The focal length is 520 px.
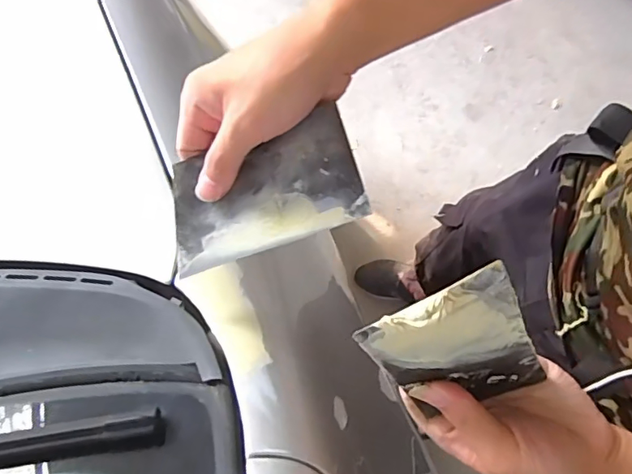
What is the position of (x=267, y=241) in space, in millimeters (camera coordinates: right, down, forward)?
(-31, 3, 337)

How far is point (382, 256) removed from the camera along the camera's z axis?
1336 mm

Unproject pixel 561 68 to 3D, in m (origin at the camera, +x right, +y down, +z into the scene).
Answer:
(0.684, -0.470, 1.460)

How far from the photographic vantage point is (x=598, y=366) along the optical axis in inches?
16.86

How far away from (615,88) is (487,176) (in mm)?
461

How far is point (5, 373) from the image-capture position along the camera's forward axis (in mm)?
366

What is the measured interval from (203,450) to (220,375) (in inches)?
1.93

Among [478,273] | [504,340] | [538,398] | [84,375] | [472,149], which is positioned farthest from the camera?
[472,149]

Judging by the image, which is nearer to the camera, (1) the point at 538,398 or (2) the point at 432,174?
(1) the point at 538,398

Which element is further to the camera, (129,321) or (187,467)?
(129,321)

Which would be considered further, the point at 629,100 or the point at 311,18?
the point at 629,100

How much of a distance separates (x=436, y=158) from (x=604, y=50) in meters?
0.552

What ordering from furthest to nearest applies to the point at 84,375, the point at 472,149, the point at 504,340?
the point at 472,149 > the point at 84,375 > the point at 504,340

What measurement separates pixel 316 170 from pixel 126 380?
194mm

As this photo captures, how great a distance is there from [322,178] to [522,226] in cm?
36.2

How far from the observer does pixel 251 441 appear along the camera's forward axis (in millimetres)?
318

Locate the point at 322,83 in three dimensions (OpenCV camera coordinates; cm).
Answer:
(0.4, -9.3, 31.6)

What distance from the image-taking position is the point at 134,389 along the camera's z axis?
1.162ft

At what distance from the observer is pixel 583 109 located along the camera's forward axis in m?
1.478

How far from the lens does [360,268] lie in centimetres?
132.3

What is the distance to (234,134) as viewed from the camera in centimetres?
30.5

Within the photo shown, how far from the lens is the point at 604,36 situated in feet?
4.747
